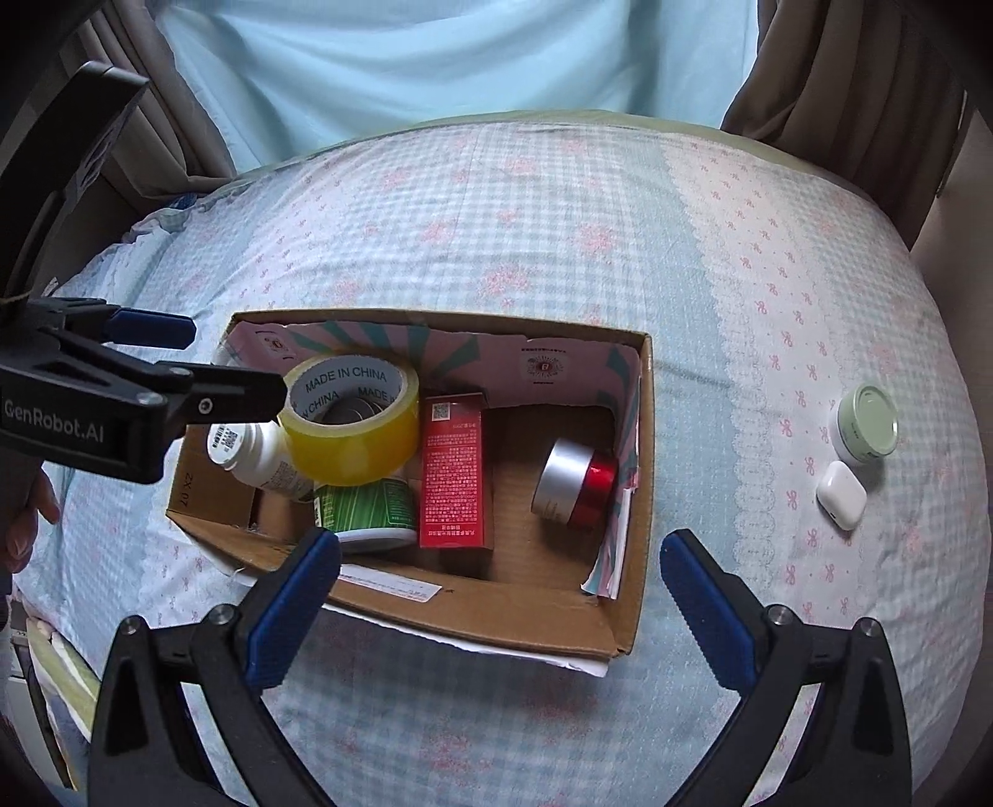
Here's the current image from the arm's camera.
> How wide is the cardboard box near column 457, row 500 where the fingers would close on it in cm? Tell me briefly.
Around 4.3 centimeters across.
> What's the length of the vector from the cardboard box near column 457, row 500 to the bedspread near column 774, row 290 in cm? Tell me briefly.
About 36.6 centimeters.
> Distance from camera: which is greater, the bedspread or the yellow tape roll? Answer in a sentence.
It would be the bedspread.
> What does the cardboard box near column 457, row 500 measure lengthwise in cm? Tell me briefly.
Best guess, 10.2 centimeters.
